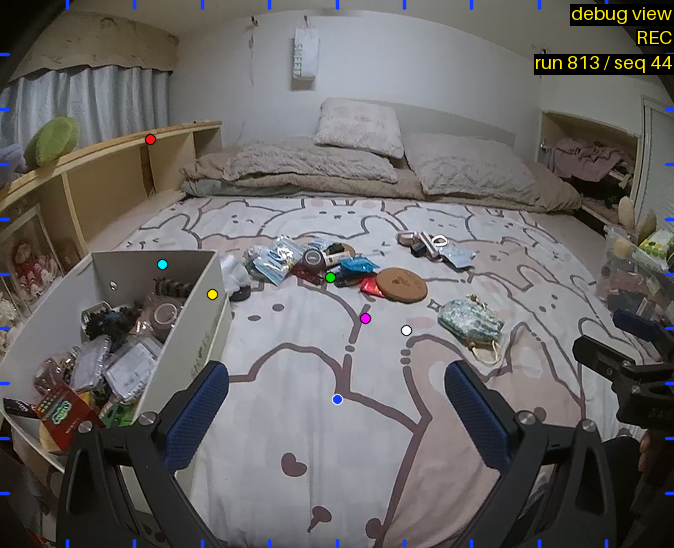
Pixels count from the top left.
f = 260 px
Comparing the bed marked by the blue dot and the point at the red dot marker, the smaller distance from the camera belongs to the bed marked by the blue dot.
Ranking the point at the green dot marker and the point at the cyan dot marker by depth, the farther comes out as the point at the green dot marker.
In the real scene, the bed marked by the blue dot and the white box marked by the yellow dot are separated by 19.5 cm, point to point.
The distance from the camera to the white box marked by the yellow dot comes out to 29.5 cm.
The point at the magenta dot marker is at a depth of 39.8 cm.
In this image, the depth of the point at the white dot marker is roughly 37.4 cm.
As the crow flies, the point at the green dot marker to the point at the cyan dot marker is 29.4 cm.
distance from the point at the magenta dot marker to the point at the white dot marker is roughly 6.6 cm
